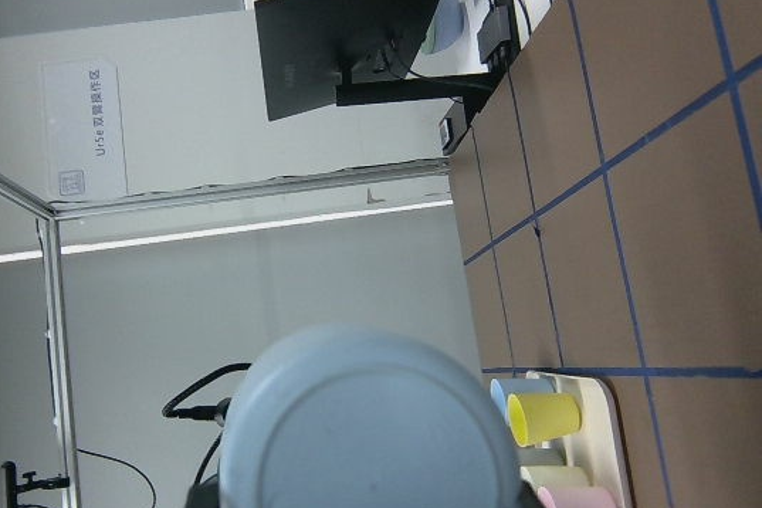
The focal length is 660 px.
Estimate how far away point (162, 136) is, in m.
2.707
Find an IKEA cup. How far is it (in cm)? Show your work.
Location: (542, 417)
Edges: (544, 393), (544, 440)
Size in pixels = 440 − 393 = 47 px
Real size ≈ 6.5 cm
Distance from the camera = focal length × real size / size in pixels = 660 × 6.5 / 47 = 91.3 cm
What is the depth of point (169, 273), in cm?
261.8
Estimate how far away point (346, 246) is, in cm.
265.2
